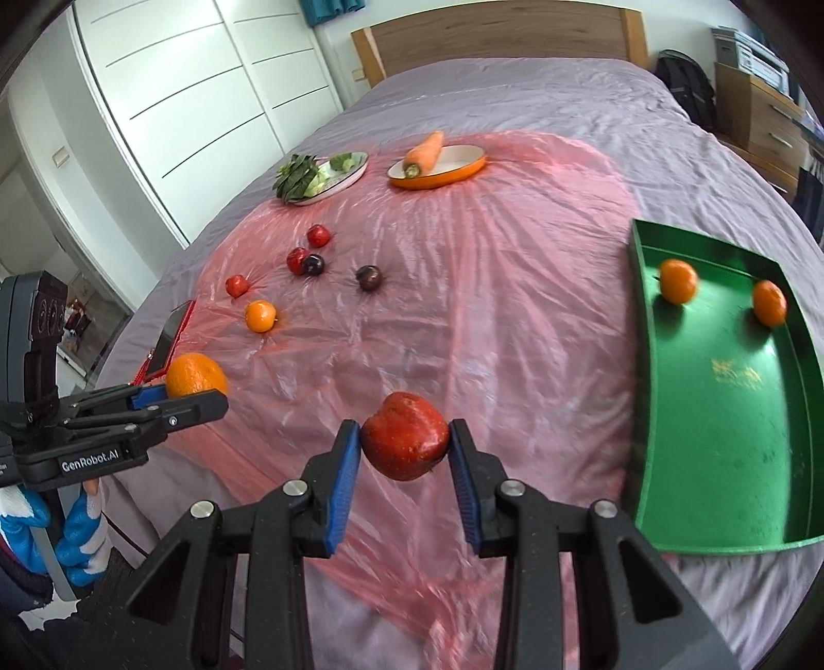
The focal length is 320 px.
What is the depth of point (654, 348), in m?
0.161
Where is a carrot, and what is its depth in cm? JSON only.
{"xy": [422, 159], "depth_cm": 43.9}
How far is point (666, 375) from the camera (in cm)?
17.4
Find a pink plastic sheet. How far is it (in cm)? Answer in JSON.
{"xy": [502, 313], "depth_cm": 24.4}
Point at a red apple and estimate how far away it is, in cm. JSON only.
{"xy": [405, 440], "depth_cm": 10.4}
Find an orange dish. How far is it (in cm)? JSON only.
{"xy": [459, 156], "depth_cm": 48.5}
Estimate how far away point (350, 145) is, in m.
0.687
